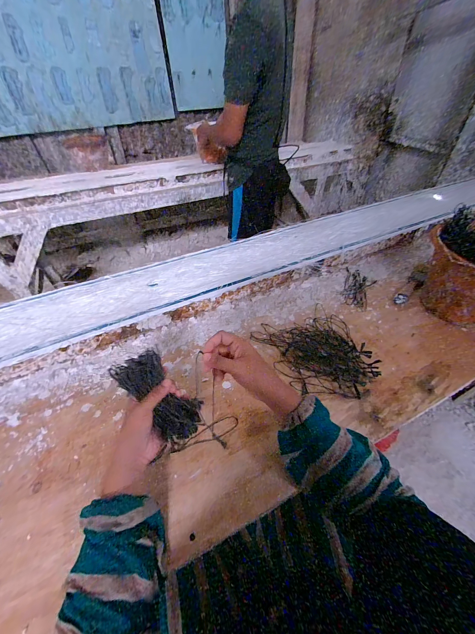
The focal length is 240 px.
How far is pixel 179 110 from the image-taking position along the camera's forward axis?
187.9cm

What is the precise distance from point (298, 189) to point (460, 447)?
5.412ft

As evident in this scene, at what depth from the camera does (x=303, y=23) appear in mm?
1784

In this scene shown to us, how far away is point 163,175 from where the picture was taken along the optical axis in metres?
1.287

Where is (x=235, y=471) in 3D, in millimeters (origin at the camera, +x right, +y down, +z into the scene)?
(-2, 232, 366)

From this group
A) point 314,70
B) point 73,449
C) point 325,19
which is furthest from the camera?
point 314,70

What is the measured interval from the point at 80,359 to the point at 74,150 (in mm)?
1353

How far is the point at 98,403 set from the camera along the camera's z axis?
1.474 feet

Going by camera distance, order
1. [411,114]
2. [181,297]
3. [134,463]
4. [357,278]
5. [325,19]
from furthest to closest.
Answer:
[325,19] → [411,114] → [357,278] → [181,297] → [134,463]

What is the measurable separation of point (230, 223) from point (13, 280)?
1126mm

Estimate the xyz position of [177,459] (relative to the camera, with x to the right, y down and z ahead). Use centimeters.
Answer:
(-9.4, 22.4, 38.3)

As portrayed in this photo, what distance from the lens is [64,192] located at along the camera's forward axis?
1112mm

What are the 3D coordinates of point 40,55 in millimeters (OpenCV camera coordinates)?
(-1161, -1537, 1436)

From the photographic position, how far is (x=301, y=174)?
159.0 centimetres

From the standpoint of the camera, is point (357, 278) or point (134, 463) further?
point (357, 278)

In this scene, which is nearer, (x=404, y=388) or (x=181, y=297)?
(x=404, y=388)

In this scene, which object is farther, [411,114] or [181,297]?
[411,114]

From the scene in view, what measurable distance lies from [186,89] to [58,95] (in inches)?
33.73

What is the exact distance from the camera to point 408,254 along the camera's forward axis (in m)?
0.778

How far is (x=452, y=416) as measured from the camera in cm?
116.2

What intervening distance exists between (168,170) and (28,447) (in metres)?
1.402

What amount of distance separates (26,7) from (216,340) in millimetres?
2244

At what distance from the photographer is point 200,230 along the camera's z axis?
2.533m
